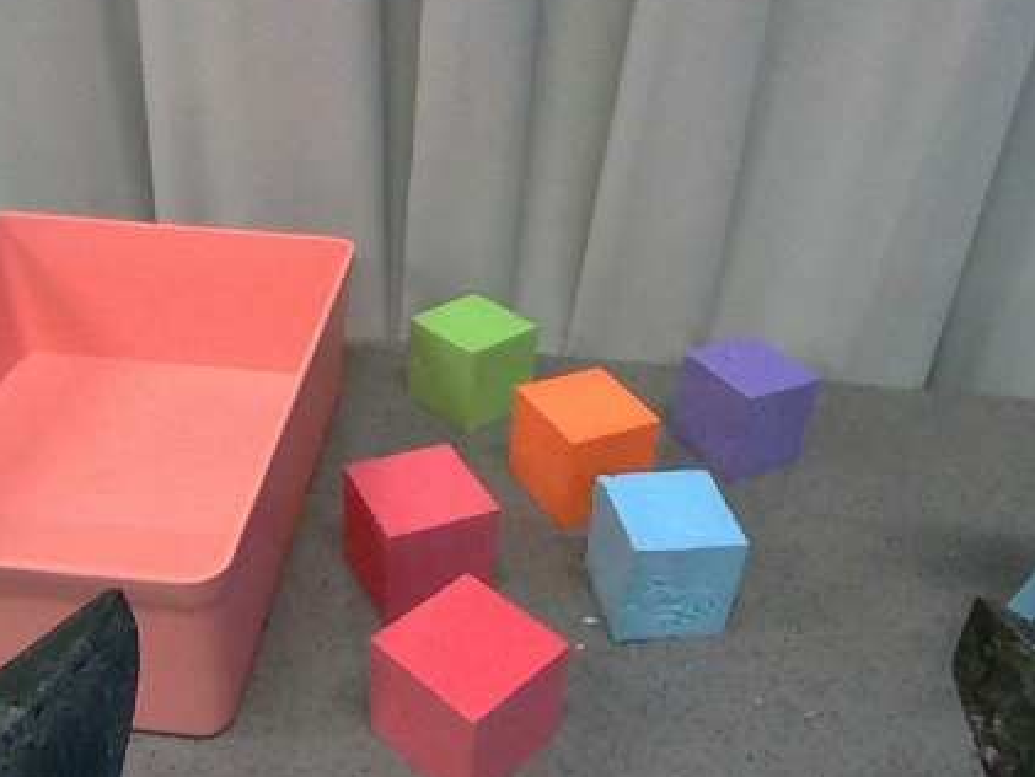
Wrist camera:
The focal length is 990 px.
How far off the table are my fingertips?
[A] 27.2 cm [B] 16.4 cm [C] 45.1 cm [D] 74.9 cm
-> A
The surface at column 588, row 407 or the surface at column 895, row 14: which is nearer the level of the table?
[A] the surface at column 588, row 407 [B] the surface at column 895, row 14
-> A
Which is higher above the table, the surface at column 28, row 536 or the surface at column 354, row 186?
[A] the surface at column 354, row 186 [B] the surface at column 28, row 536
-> A
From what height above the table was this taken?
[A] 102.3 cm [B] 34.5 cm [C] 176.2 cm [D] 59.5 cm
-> B
